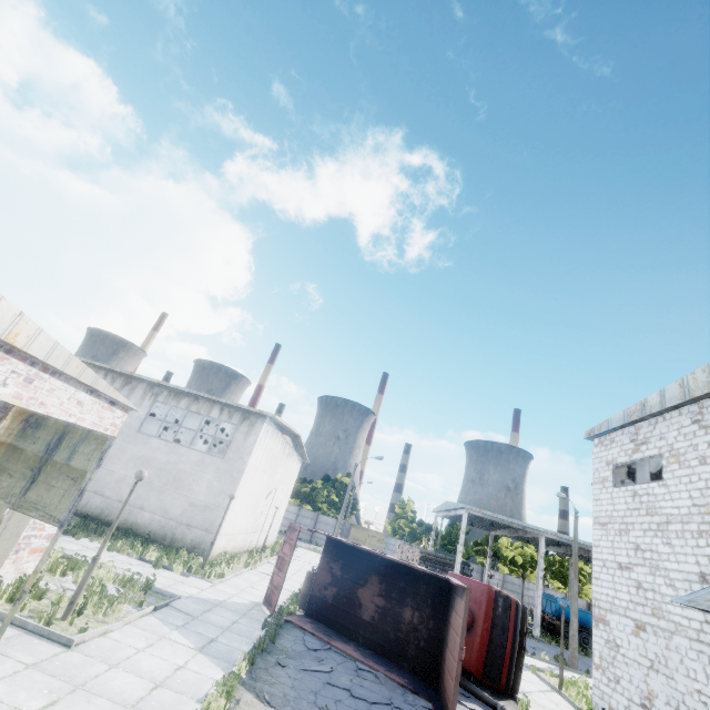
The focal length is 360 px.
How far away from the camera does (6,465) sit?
23.7 ft

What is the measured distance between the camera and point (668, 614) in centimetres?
1166

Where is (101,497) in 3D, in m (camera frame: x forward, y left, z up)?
(19.36, 13.82, -7.77)

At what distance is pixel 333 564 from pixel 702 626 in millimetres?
11898

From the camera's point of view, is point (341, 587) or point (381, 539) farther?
point (381, 539)

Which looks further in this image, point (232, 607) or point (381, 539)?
point (381, 539)

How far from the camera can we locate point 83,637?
7562mm

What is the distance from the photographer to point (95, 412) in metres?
10.1

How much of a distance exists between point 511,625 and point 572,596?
43.1 feet

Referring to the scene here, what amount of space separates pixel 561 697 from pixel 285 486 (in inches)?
884

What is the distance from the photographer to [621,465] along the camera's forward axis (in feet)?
51.5

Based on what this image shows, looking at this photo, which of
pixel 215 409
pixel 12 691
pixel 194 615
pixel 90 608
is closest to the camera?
pixel 12 691

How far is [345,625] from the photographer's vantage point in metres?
13.2

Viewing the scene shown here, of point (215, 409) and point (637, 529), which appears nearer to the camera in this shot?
point (637, 529)

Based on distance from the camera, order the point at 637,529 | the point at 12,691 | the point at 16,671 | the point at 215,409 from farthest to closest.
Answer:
1. the point at 215,409
2. the point at 637,529
3. the point at 16,671
4. the point at 12,691

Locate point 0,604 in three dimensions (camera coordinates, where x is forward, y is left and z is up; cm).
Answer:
(799, 798, -561)

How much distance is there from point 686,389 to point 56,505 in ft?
61.8

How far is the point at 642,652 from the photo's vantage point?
1220 centimetres

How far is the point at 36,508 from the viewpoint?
6.78 m

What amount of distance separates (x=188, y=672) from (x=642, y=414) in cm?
1766

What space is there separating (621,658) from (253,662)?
1341 centimetres

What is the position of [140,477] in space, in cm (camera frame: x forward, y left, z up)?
(945, 571, -326)

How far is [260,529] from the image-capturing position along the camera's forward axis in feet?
87.6
